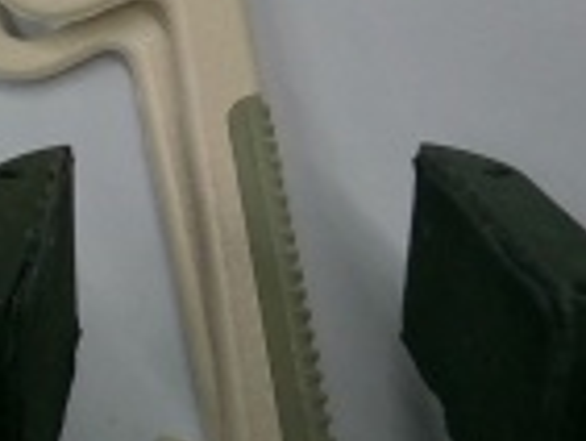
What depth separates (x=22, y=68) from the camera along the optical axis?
0.129 meters

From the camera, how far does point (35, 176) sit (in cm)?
8.7

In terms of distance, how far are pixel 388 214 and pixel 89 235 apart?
1.61 inches

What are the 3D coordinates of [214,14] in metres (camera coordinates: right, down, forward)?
(-0.012, -0.030, 0.128)

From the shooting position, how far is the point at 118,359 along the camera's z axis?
0.385 ft

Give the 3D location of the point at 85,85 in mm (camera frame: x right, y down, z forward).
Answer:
(-31, -20, 131)

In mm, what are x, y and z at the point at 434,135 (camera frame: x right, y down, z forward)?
(19, -12, 129)

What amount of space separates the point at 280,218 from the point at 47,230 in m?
0.042

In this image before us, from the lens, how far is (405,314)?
4.61 inches

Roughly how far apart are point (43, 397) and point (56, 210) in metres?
0.018

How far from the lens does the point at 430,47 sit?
0.133 metres

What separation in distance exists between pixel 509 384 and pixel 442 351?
0.040ft

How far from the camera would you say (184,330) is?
11.8 centimetres

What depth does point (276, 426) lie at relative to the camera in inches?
4.33

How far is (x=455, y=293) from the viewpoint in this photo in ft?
0.289

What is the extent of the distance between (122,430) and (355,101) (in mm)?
55

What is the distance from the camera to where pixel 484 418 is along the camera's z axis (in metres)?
0.084
